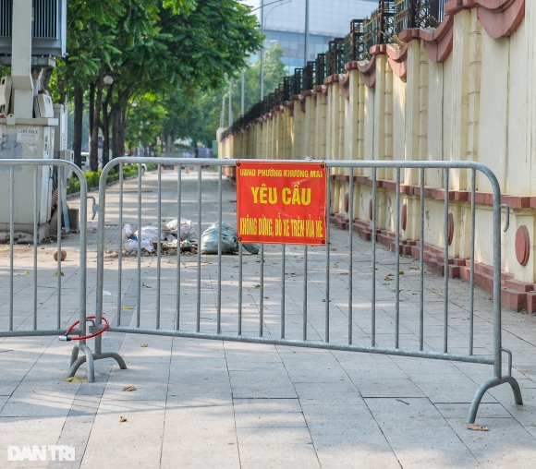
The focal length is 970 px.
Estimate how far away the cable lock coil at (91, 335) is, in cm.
628.5
